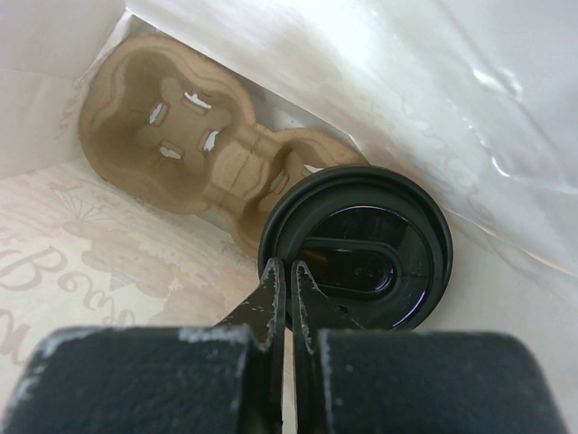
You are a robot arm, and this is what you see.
From the camera's point of view, is the brown pulp cup carrier at x=181, y=145 more than 200 millimetres away? Format: JSON
=> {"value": true}
How far is the takeout coffee at x=379, y=262 from me, looking through this camera, in millimetres? Format: JSON
=> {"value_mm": 154}
Find the distance between point x=148, y=61 and the camera. (Unit: millimetres) Format: JSON
=> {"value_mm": 226}
depth from camera for point x=155, y=78
(Unit: millimetres) Format: JSON
=> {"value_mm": 246}
Which has more distance from the camera: point x=330, y=319 or point x=136, y=128? Format: JSON
=> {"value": "point x=136, y=128"}
Point x=198, y=229 is how far from the camera, in millimetres? Format: JSON
=> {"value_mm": 269}
How far is the takeout coffee at x=379, y=262 away from the brown pulp cup carrier at x=181, y=145, in millimetres? Format: JSON
=> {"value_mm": 183}
